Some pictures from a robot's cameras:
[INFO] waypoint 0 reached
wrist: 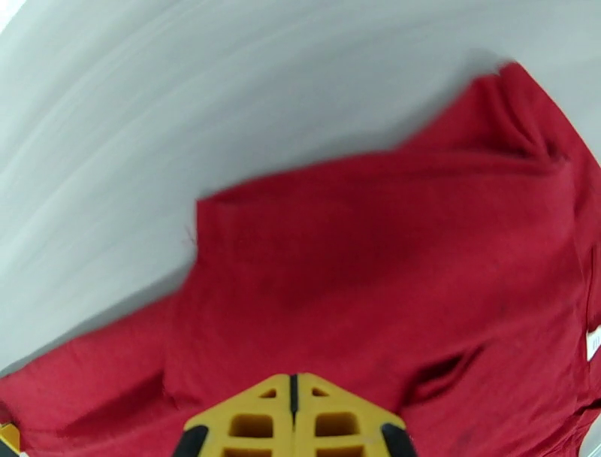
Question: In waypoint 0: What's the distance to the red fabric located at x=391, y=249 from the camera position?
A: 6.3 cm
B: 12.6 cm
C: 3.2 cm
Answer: B

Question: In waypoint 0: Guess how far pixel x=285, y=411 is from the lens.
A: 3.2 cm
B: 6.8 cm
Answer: B

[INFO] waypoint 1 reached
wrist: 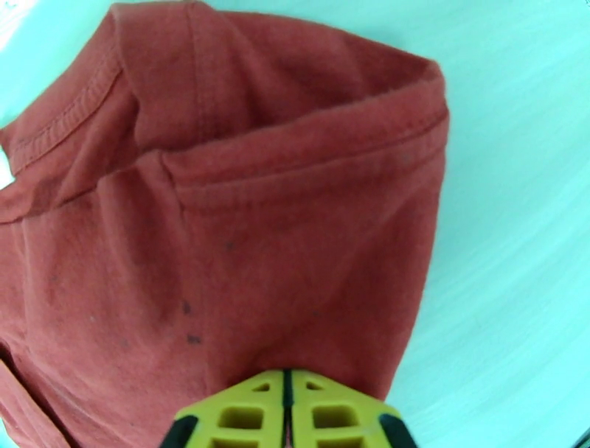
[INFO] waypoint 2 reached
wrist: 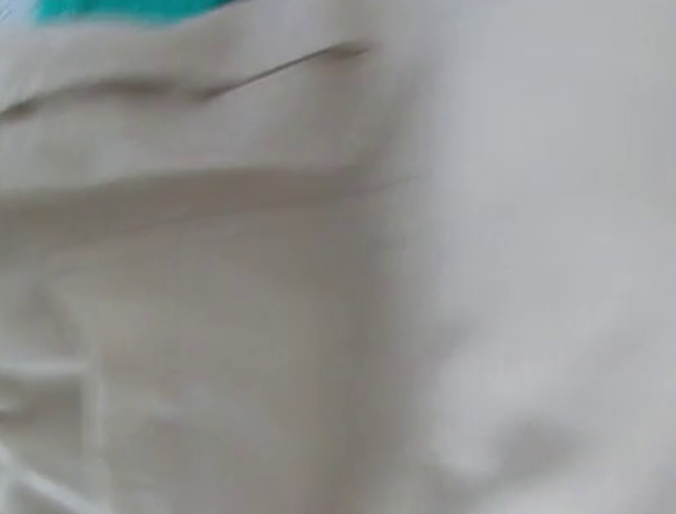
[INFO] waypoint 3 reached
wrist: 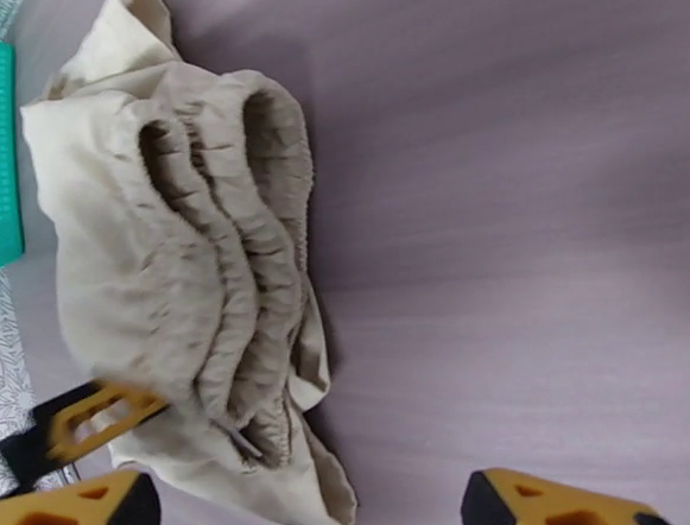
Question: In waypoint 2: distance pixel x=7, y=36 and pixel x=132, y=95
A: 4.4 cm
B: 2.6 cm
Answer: A

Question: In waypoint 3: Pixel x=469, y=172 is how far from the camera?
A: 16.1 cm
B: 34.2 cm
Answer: A

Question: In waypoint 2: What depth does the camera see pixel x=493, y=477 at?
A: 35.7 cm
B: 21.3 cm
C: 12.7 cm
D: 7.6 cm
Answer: B

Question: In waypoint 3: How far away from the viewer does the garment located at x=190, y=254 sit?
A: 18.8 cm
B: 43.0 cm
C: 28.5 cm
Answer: A

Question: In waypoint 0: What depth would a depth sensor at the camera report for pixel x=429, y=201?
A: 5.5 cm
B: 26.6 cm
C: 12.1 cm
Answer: C

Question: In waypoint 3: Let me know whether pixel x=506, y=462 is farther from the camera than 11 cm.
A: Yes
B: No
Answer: A

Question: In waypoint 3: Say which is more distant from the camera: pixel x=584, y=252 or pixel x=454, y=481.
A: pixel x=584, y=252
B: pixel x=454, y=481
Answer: B

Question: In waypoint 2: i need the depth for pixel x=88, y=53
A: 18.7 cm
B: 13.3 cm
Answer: A

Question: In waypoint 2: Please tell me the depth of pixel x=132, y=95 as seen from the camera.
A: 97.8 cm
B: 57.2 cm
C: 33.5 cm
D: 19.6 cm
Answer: D

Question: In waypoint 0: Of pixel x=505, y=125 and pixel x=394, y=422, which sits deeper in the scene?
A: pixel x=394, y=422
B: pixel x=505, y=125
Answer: B

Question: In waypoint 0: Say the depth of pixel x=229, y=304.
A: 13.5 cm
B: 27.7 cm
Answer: A

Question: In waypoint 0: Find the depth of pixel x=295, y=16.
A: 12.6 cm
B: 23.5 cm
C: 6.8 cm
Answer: A

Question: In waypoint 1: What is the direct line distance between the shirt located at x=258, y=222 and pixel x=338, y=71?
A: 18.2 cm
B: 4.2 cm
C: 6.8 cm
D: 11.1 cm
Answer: B

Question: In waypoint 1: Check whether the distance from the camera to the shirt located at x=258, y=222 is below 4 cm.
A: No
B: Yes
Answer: A

